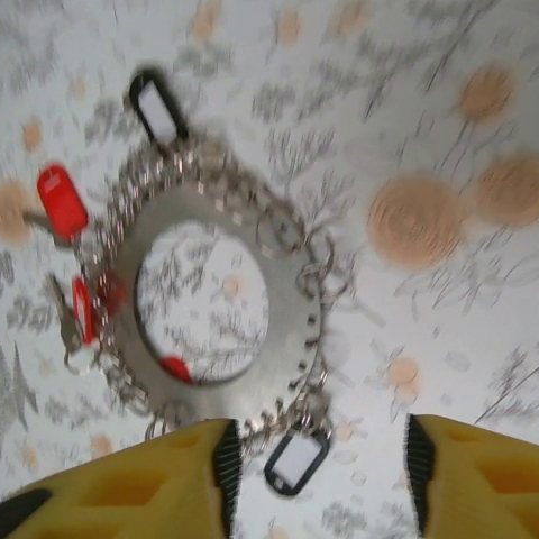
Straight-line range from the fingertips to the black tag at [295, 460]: 5.5 inches.
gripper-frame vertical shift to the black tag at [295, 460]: Down 4.2 inches.
